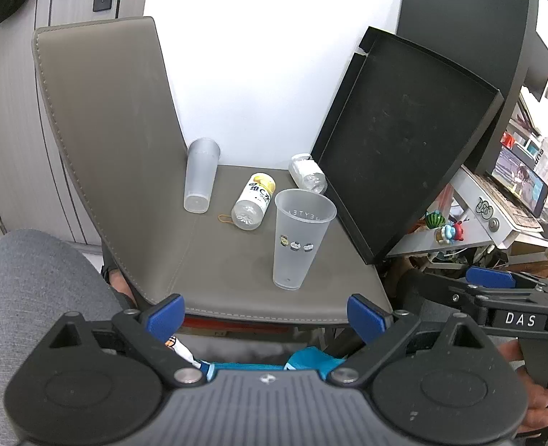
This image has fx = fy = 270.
**What is the distance between point (385, 34) and point (273, 375), measured point to point? Report lengths in meters. Answer in JSON.**
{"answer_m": 0.650}

**What's the additional depth of point (121, 122) compared with point (273, 375)? Report lengths in meters. Answer in JSON.**
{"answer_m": 0.269}

**camera to point (217, 297) distance pls
Report lengths in meters. Answer in JSON.**
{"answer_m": 0.408}

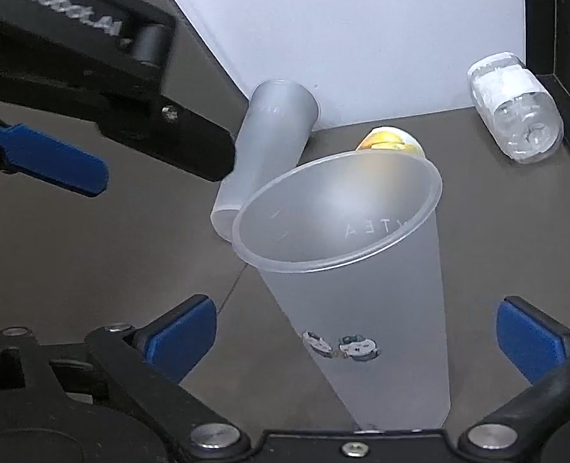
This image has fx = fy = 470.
**What is the distance between point (89, 355) and point (459, 0), measured point to point? Report lengths in meters. Answer in JSON.**
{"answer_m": 0.475}

**What's the additional depth of point (415, 230) compared with point (89, 355)? Report lengths in meters. Answer in JSON.**
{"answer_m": 0.071}

**camera to point (426, 138) distance pls
Report lengths in meters. Answer in JSON.**
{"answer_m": 0.459}

